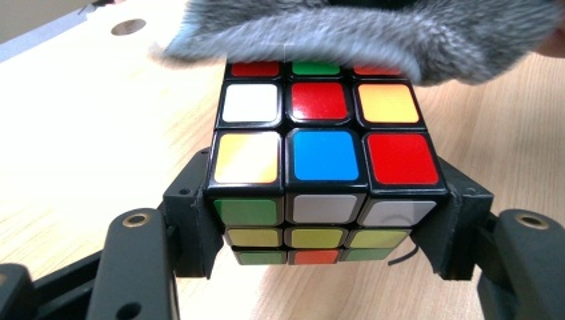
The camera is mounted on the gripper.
what depth is the scrambled puzzle cube located at (319, 171) at
Measure in millimetres.
Answer:
~73 millimeters
depth check: the spot at pixel (116, 98) vs the spot at pixel (349, 103), which is farther
Answer:
the spot at pixel (116, 98)
Less than 40 millimeters between the lens and the spot at pixel (229, 62)? Write 1 for yes and 0 for no.
Answer:
0
In terms of distance from the camera, by what margin does the spot at pixel (19, 64) exceed the spot at pixel (379, 132) in millimetres?
Answer:
~277 millimeters
